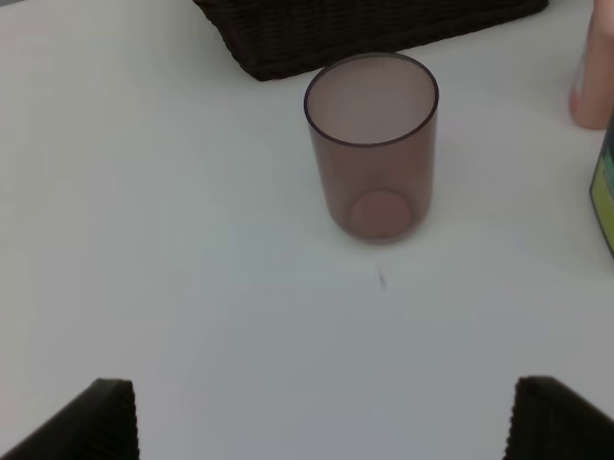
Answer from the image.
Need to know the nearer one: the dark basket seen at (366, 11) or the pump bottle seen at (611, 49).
Closer: the pump bottle
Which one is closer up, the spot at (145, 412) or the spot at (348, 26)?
Should be the spot at (145, 412).
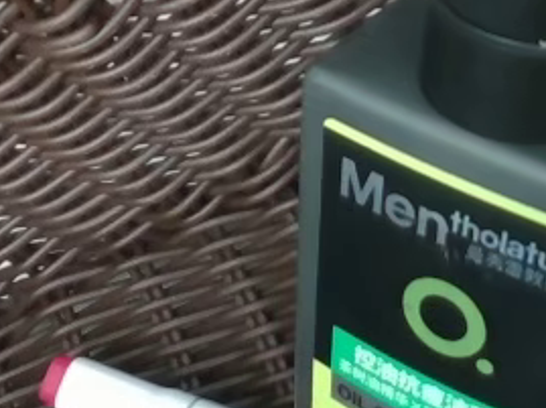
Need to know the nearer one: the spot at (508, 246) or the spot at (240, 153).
Closer: the spot at (508, 246)
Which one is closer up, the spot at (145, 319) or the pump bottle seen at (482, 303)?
Should be the pump bottle seen at (482, 303).
